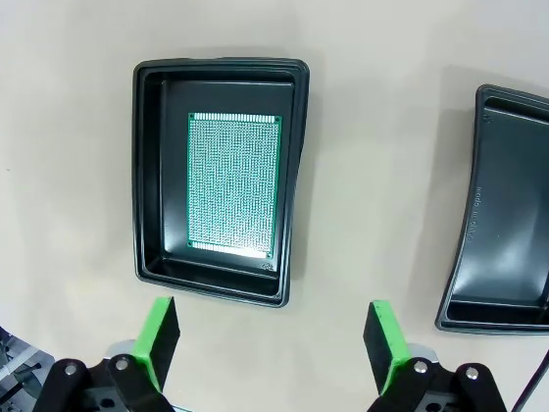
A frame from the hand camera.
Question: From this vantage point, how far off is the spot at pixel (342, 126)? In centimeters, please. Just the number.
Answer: 26.3

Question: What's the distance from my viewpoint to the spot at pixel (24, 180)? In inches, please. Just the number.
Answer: 13.5

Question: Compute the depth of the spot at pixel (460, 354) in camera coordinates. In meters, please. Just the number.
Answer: 0.284

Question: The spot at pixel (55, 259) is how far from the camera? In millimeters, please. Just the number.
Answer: 359

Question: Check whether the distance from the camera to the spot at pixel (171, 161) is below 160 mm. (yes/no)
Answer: no

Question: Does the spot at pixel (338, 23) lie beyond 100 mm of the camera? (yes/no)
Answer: yes

